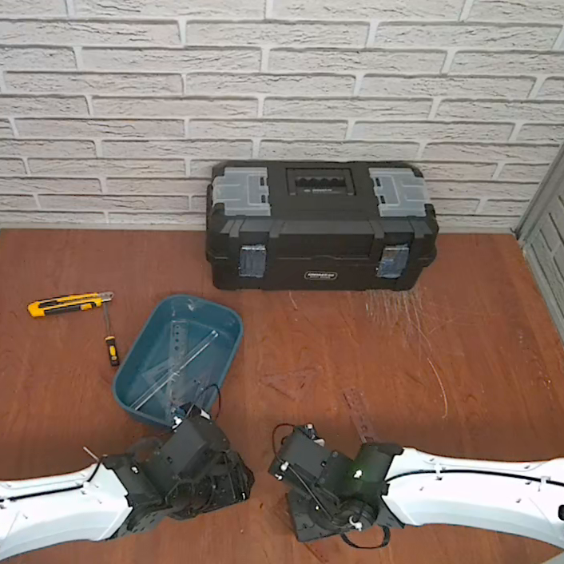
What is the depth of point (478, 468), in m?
0.539
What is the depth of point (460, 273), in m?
1.177
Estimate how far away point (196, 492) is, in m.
0.729
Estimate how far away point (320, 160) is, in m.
1.134
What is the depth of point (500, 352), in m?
1.048
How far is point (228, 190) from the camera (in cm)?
106.4
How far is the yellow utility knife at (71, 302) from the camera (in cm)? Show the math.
Edge pixels: (27, 310), (115, 295)
True span: about 16.5 cm
Apparent span = sqrt((115 - 27)^2 + (310 - 295)^2) = 89 px
Focal length: about 580 px
Distance = focal length * true span / apparent span = 580 * 16.5 / 89 = 107.5 cm
